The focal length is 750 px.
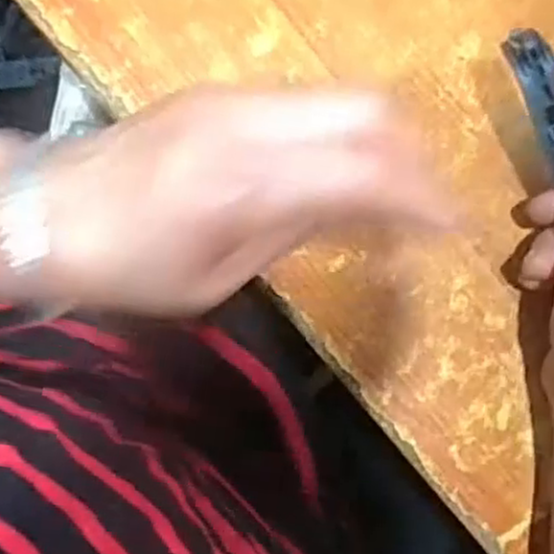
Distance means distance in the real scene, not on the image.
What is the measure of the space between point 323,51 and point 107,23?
0.097m

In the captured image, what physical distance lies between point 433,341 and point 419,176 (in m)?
0.079

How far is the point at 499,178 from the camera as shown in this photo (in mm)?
358

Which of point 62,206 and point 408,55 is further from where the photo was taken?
point 408,55

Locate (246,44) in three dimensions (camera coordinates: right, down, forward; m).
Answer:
(-0.013, -0.106, 0.350)

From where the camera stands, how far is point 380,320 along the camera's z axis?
0.348 m

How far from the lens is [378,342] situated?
0.348 m

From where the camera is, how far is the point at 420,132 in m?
0.356

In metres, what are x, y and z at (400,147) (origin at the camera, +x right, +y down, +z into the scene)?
(0.059, -0.061, 0.353)

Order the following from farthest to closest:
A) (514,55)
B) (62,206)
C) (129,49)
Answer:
1. (129,49)
2. (514,55)
3. (62,206)

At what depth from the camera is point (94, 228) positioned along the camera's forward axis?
0.786 feet

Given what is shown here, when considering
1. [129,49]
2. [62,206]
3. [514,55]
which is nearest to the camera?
[62,206]

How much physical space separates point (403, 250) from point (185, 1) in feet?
0.495

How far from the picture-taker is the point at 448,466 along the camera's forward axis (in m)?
0.350

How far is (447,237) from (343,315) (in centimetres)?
6.3

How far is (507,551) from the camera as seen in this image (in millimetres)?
351

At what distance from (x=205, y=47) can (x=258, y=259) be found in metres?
0.141

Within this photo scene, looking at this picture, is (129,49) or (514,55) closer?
(514,55)

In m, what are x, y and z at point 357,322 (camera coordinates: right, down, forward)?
(0.038, 0.021, 0.348)

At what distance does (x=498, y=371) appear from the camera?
0.354m

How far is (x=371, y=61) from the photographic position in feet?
1.163

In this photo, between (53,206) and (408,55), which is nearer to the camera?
(53,206)

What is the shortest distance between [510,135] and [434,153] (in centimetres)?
3.9
